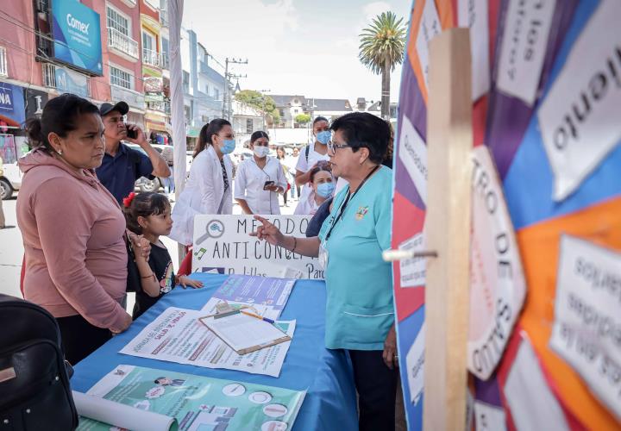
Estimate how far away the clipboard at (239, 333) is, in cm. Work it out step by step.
Edges: (199, 319), (291, 337)
True size ≈ 39.0 cm
Apparent size = √((291 - 199)² + (337 - 319)²) = 94 px
Focal length ≈ 390 px
Depth = focal length · true size / apparent size = 390 · 39.0 / 94 = 161.8 cm
